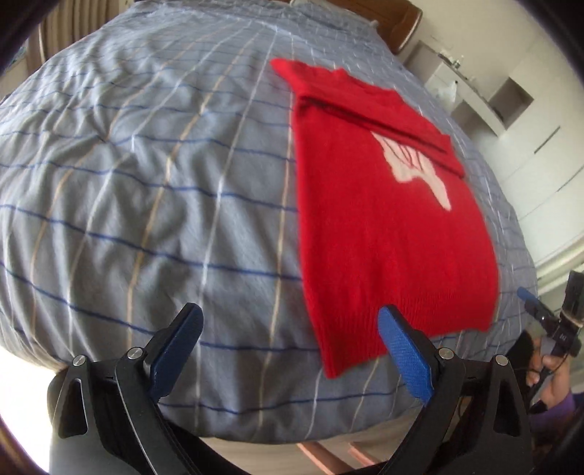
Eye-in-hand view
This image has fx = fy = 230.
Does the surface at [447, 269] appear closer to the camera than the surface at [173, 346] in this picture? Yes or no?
No.
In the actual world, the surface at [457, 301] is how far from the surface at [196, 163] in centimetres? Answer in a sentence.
The vector from the surface at [457, 301] to the surface at [196, 163] has a length of 28.7 cm.
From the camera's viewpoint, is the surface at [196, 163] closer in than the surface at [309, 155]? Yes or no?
Yes.
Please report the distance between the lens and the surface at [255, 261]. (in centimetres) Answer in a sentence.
From the viewpoint of this photo, the surface at [255, 261] is 14.4 cm away.
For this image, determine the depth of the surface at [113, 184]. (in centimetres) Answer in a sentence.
The photo places the surface at [113, 184] at a depth of 12.5 cm.
